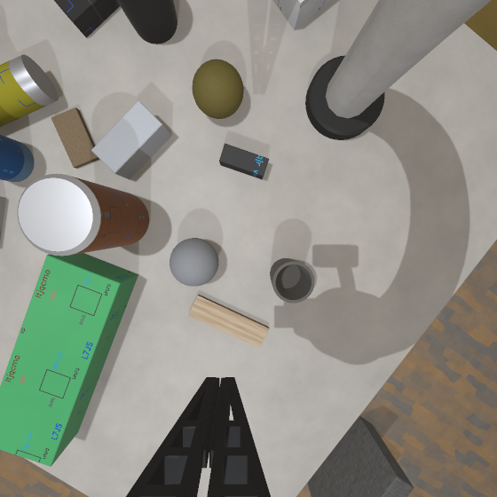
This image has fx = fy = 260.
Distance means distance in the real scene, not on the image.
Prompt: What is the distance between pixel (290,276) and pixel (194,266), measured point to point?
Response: 124 millimetres

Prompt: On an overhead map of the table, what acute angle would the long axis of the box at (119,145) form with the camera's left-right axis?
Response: 45 degrees

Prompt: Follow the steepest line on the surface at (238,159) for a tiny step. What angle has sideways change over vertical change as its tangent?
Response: 90 degrees

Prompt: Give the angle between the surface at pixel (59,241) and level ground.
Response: 0 degrees

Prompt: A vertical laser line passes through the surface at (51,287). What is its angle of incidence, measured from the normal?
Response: 0 degrees

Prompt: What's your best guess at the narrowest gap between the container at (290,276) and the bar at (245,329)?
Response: 52 millimetres

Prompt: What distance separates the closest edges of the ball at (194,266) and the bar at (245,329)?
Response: 23 millimetres

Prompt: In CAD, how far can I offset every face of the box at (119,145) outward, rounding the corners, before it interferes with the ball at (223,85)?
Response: 44 millimetres

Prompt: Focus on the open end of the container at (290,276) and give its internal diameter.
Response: 40 millimetres

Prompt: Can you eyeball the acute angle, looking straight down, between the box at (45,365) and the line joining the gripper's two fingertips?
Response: 68 degrees

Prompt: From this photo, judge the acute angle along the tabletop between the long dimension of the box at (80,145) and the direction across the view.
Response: 68 degrees

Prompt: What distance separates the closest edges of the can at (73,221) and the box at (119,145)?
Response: 16 millimetres

